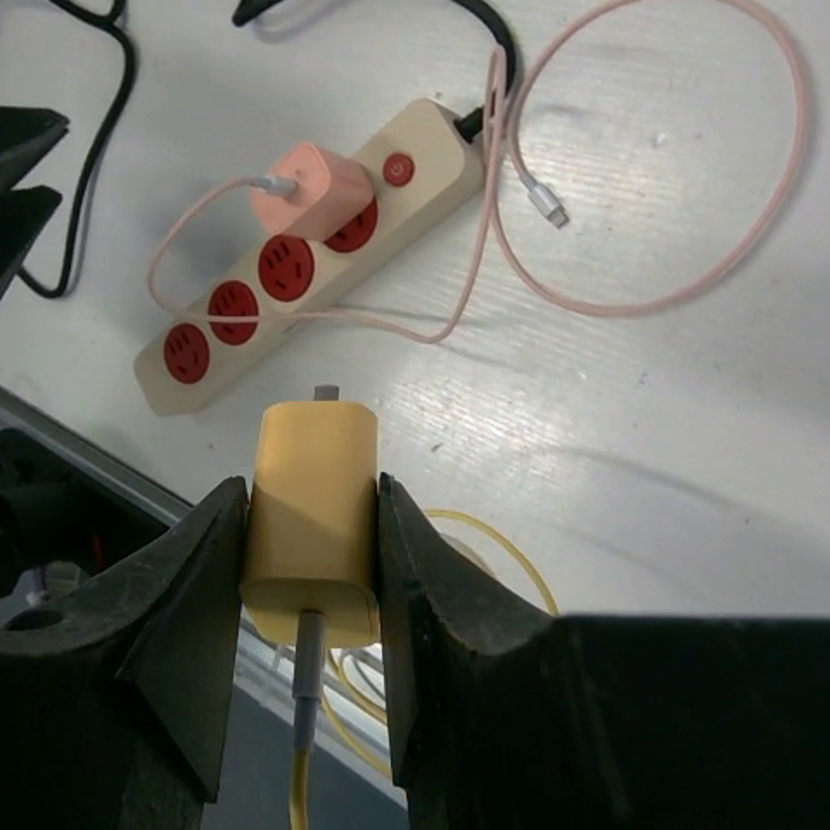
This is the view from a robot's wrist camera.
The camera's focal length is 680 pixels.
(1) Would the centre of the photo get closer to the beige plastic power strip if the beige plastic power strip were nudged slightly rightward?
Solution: yes
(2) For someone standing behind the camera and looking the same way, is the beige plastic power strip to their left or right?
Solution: left
